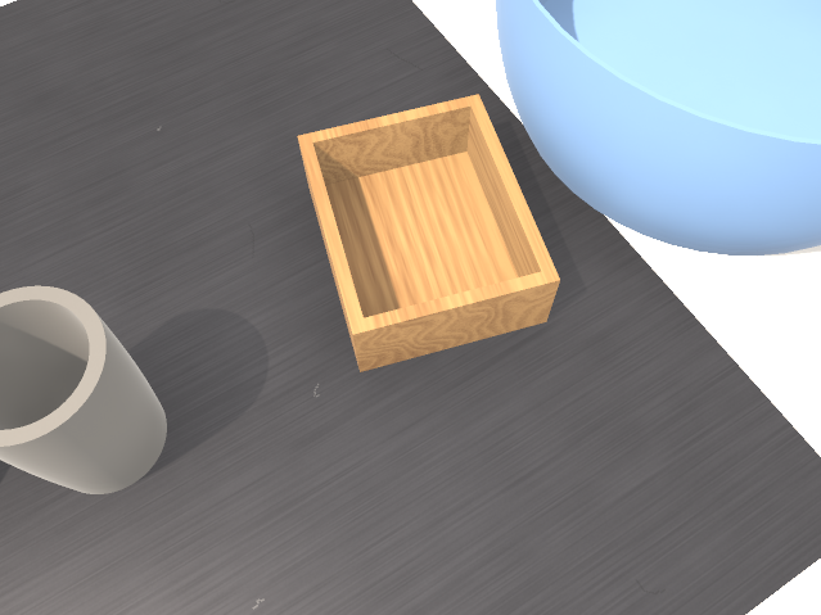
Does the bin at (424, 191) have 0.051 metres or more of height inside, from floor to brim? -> no
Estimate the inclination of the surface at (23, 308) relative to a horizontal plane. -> 89°
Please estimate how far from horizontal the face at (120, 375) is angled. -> 89°
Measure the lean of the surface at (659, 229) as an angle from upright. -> 20°
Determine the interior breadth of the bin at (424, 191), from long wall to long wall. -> 0.067 metres
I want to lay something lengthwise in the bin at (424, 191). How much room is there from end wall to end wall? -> 0.082 metres
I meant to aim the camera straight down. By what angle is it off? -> 27°
